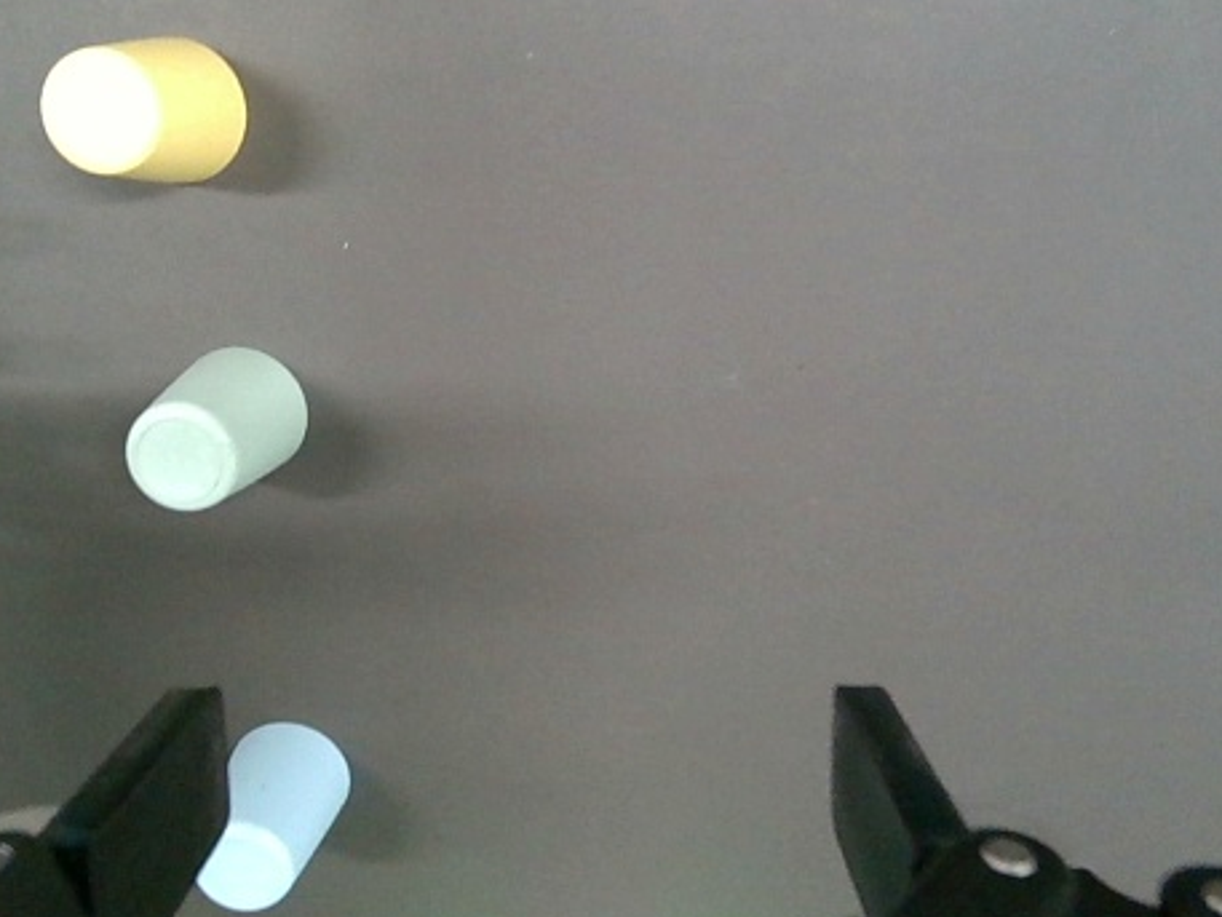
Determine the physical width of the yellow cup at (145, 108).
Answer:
0.065 meters
